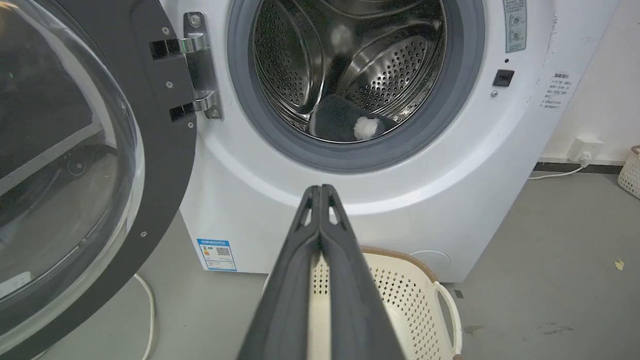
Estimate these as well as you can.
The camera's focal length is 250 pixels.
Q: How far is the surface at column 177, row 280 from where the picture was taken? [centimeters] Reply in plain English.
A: Looks like 60.1 cm.
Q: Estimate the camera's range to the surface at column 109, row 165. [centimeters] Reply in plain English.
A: Close to 27.1 cm.
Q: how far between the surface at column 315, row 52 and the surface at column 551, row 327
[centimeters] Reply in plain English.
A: I'd say 85.7 cm.
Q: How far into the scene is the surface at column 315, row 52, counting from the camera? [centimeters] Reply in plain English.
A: Maybe 67.0 cm.
